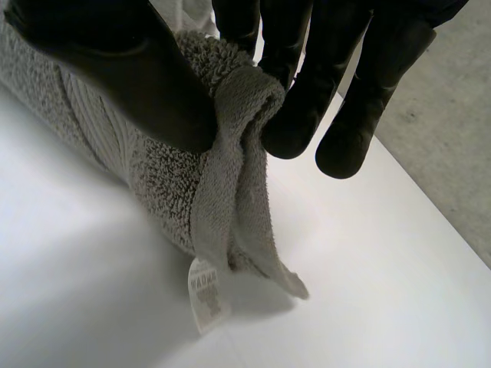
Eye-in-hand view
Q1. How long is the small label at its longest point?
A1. About 1.8 inches.

